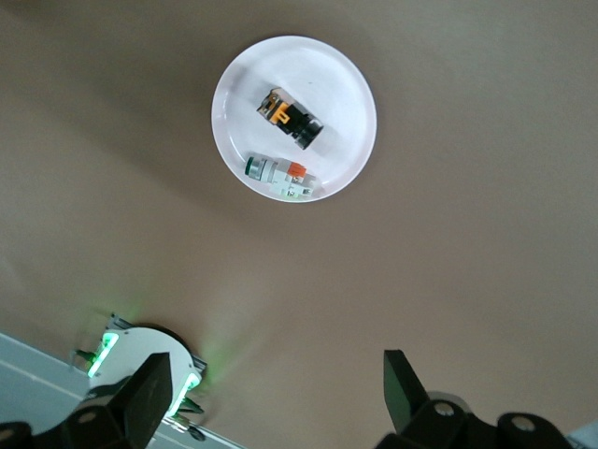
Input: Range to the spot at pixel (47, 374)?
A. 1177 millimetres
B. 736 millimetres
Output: B. 736 millimetres
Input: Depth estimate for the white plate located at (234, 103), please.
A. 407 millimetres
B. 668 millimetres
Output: A. 407 millimetres
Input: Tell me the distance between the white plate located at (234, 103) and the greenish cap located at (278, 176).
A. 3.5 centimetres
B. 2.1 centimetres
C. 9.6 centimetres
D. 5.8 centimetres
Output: C. 9.6 centimetres
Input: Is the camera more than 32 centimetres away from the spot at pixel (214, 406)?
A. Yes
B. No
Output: A. Yes
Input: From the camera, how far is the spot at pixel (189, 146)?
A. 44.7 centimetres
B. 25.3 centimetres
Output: A. 44.7 centimetres
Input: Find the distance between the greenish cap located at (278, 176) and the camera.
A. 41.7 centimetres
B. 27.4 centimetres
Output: A. 41.7 centimetres
